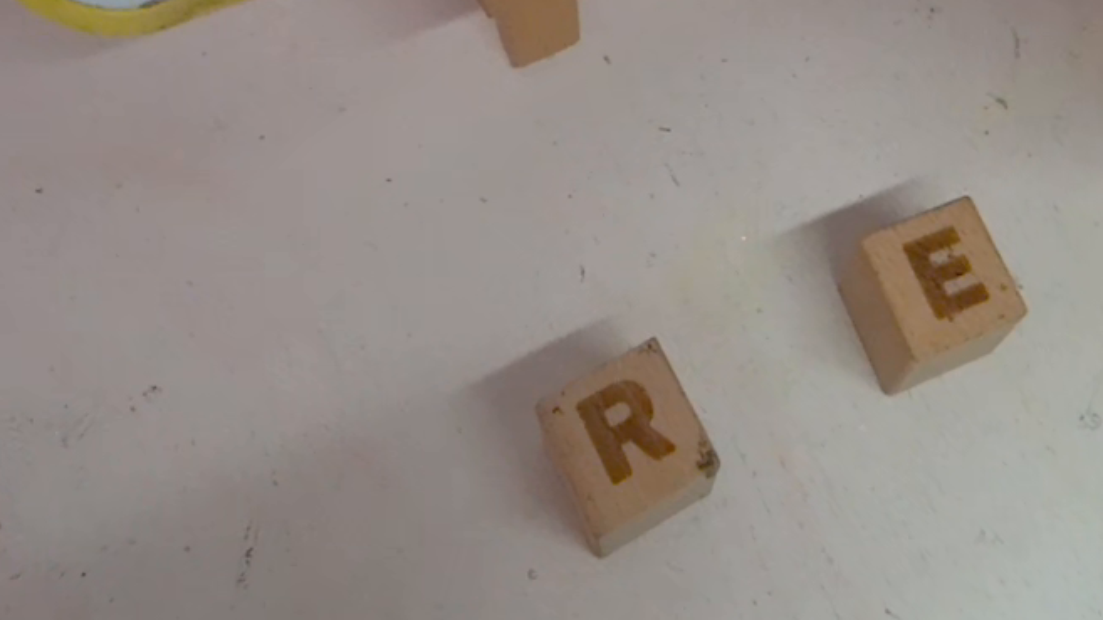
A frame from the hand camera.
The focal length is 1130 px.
Q: how wide would u say the small light-wood cube @ (632,451) is
A: 2.9 cm
Q: Give me the depth of the small light-wood cube @ (632,451).
A: 23.4 cm
